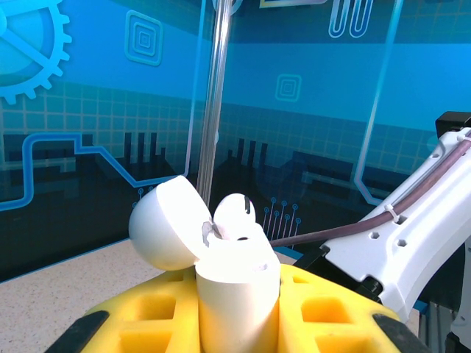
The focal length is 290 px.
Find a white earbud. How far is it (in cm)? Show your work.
Pixel: (234, 213)
Opposite edges: (217, 207), (247, 224)
Span in the image = √((247 - 217)² + (224 - 207)²) = 34 px
True span ≈ 1.2 cm
Distance = focal length · true span / span in the image = 290 · 1.2 / 34 = 10.2 cm
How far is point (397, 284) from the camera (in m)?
0.184
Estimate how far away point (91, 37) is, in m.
0.622
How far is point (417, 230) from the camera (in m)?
0.200
